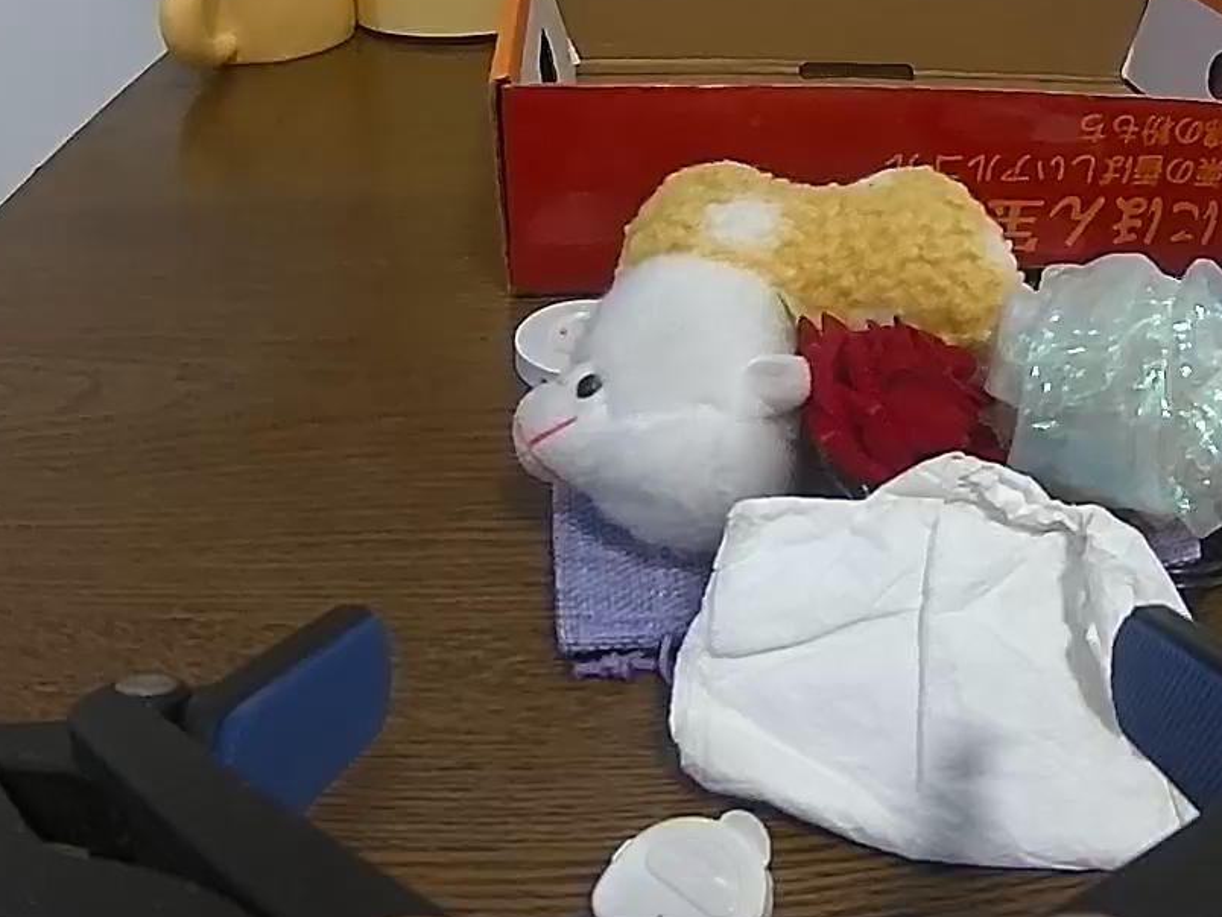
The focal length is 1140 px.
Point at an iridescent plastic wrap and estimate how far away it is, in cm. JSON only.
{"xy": [1134, 387], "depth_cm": 21.9}
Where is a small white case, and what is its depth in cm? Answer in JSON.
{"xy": [686, 873], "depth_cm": 17.6}
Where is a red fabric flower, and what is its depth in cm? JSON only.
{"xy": [891, 394], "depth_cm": 23.4}
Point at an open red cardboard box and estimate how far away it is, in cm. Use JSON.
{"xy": [760, 125], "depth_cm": 33.4}
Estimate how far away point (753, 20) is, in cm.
54.7
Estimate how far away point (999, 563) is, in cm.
21.6
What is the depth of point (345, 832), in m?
0.190
